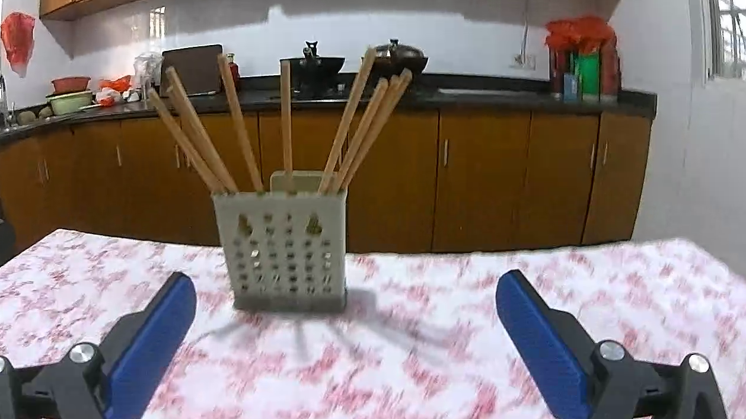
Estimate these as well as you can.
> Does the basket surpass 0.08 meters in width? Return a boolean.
true
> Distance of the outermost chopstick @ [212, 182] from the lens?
0.338 meters
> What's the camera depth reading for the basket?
0.358 meters
